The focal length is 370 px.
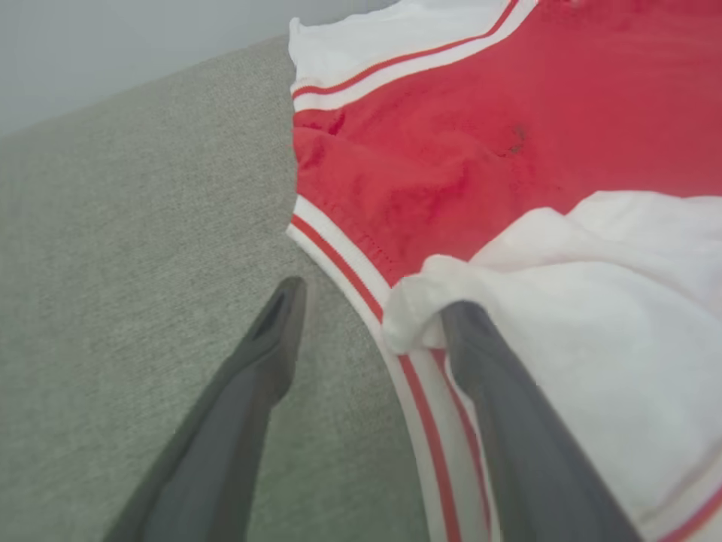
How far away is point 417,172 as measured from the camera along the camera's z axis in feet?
0.49

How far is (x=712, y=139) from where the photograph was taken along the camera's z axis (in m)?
0.15

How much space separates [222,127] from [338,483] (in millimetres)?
185

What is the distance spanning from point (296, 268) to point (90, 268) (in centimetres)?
9.5

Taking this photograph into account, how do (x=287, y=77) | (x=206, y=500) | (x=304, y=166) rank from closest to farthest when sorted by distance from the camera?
(x=206, y=500) < (x=304, y=166) < (x=287, y=77)

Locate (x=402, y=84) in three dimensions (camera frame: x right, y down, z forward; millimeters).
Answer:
(22, -97, 186)

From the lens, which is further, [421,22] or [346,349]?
[421,22]

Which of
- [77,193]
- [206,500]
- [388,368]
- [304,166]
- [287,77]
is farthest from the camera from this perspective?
[287,77]

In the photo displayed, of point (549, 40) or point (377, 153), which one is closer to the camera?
point (377, 153)

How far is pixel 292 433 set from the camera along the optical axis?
12.0 cm

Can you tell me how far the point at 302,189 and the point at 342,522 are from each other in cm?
11.9

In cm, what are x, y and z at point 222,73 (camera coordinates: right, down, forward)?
(-9.0, -12.9, 24.1)

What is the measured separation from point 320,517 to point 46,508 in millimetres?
90

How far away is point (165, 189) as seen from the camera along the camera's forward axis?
0.19 m

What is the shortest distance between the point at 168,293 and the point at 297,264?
0.05m

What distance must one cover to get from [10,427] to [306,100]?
7.22 inches

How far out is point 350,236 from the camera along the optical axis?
0.14 m

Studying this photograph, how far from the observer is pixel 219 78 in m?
0.24

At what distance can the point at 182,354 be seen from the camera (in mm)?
139

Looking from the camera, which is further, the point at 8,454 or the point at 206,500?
the point at 8,454

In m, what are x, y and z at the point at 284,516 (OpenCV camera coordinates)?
(-0.022, 0.072, 0.110)

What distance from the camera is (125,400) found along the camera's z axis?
13.4 cm

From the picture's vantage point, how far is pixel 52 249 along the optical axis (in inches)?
7.00
